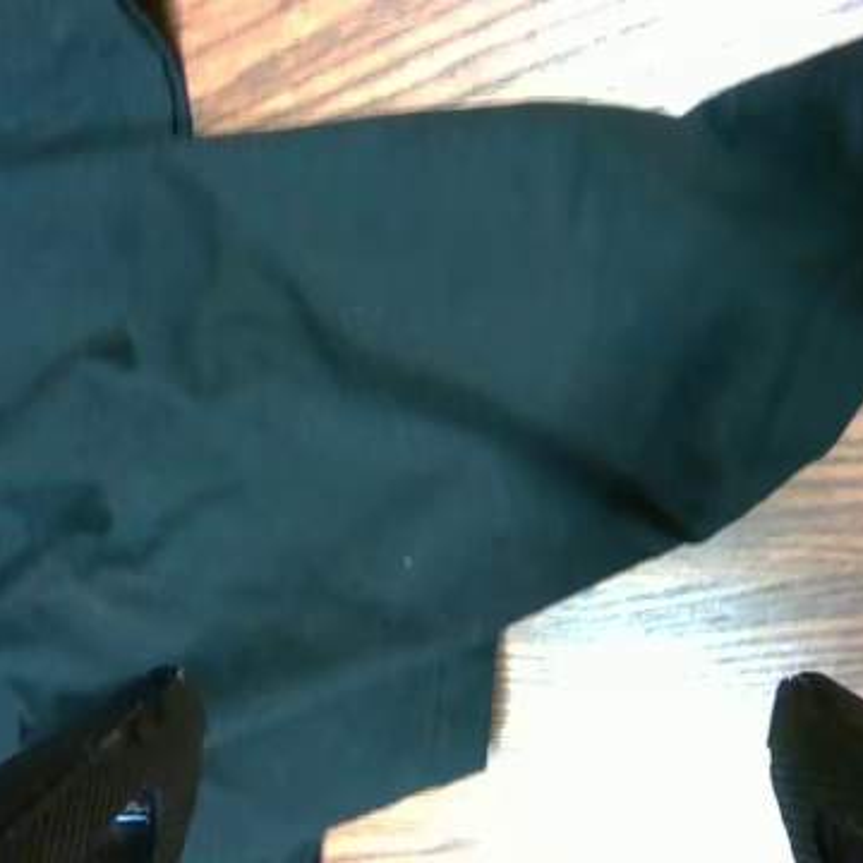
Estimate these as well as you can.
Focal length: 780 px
- the black garment at 221,406 lateral side relative to the gripper: left
- the black garment at 221,406 depth along approach from the jaw tips: 164 millimetres
